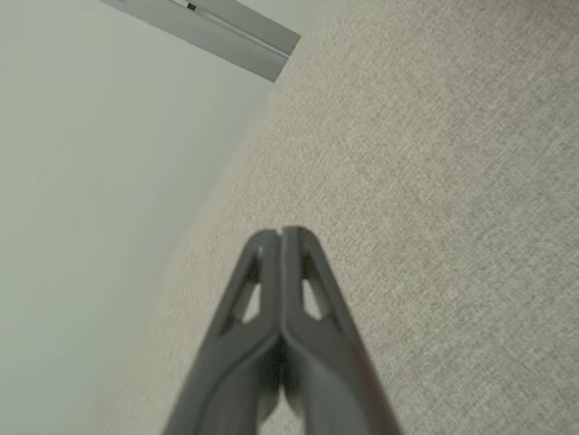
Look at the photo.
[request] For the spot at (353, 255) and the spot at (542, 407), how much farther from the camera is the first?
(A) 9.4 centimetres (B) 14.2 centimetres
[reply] A
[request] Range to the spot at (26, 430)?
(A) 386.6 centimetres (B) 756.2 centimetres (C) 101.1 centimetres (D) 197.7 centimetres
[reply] C
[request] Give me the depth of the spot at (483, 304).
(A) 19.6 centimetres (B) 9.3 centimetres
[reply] A
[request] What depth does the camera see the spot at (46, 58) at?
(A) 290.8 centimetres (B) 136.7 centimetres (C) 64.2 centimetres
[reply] C
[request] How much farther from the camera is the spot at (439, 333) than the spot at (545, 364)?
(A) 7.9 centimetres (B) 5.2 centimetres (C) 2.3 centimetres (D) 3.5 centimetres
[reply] D
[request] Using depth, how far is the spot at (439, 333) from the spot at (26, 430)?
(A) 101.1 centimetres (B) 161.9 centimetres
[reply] A
